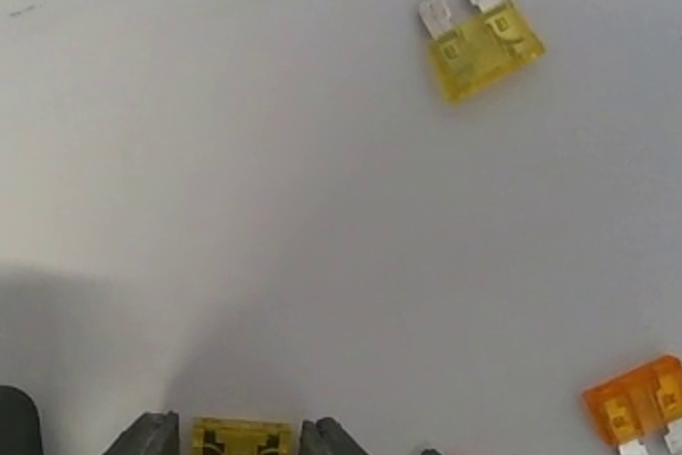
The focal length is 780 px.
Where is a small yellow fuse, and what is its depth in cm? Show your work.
Location: (478, 50)
Edges: (430, 59), (516, 10)
Span in the image = √((516 - 430)² + (59 - 10)²) = 99 px
True span ≈ 1.8 cm
Depth = focal length × true span / span in the image = 780 × 1.8 / 99 = 14.2 cm
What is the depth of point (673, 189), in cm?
14.7
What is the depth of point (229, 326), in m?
0.149
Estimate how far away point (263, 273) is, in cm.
14.8
